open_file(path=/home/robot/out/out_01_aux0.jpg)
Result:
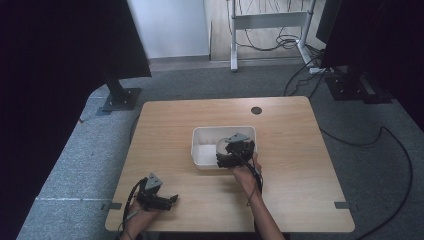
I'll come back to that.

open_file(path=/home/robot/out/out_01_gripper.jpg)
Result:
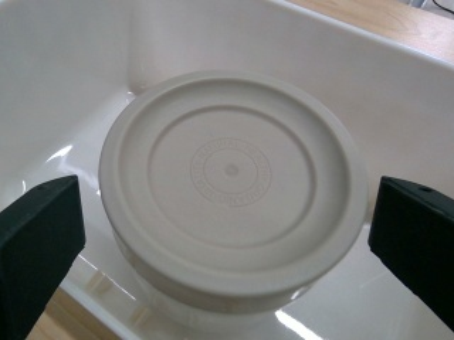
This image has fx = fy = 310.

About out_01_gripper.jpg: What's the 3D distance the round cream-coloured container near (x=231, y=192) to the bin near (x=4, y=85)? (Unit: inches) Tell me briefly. Roughly 5.0 inches in a straight line.
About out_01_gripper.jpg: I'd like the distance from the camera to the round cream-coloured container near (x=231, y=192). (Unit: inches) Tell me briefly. Somewhere near 3.7 inches.
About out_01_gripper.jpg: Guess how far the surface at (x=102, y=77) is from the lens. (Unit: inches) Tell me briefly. It's roughly 7.6 inches from the lens.
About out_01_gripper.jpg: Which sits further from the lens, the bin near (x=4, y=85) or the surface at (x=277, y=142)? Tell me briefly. The bin near (x=4, y=85).
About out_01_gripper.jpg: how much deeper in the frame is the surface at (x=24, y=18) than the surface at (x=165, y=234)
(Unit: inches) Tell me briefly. Looks like 2.1 inches.
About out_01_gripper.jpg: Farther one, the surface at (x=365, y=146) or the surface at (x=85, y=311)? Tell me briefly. The surface at (x=365, y=146).
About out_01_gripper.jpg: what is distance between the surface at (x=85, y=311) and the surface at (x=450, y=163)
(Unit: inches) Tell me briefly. Estimated: 7.3 inches.
